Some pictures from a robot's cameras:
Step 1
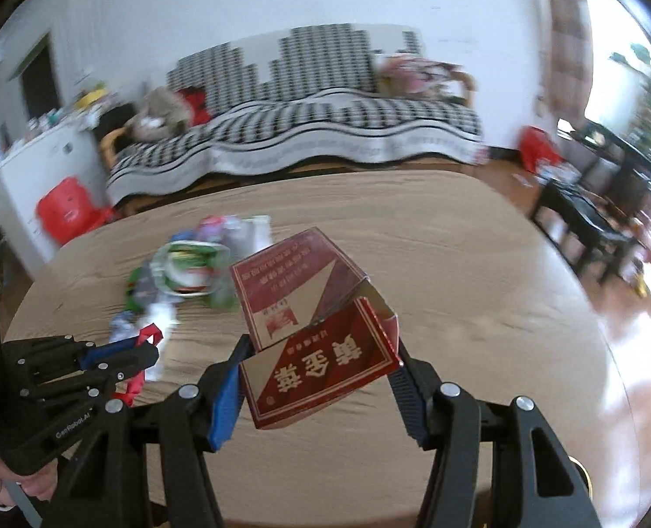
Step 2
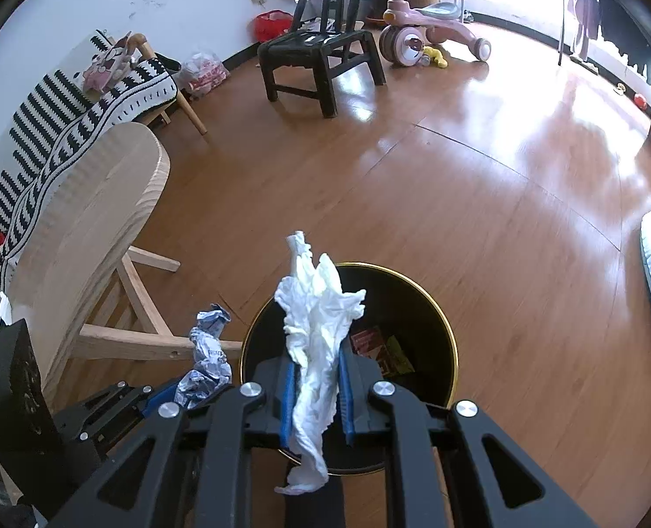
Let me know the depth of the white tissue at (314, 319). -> 113 mm.
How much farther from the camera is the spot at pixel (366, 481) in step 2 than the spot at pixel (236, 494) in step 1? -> 248 mm.
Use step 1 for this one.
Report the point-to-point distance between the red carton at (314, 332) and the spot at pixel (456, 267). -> 269 mm.
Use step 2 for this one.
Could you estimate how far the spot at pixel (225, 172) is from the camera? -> 887 mm.
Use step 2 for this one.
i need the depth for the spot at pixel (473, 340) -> 472 mm.
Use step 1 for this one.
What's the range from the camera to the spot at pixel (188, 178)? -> 938 mm.
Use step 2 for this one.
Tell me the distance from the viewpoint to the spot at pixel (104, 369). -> 620 mm.
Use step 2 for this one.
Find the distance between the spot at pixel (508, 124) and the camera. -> 718 mm.
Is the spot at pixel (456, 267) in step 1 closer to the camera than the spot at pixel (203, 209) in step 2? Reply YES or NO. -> YES.
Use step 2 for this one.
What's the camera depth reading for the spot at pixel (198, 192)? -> 875 mm.
